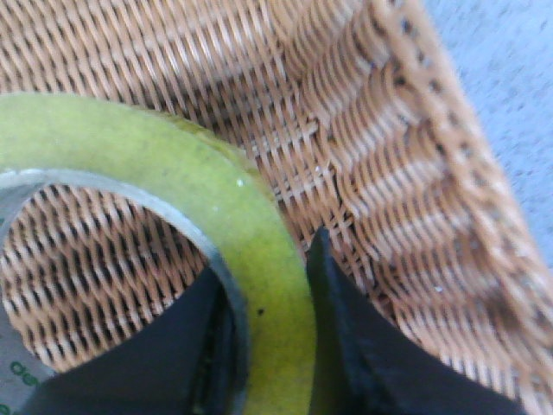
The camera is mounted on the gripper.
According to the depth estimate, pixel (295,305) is 0.096 meters from the camera.
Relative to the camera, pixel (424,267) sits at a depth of 0.160 meters.
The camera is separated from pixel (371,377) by 0.065 meters.
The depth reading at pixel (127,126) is 0.086 meters.
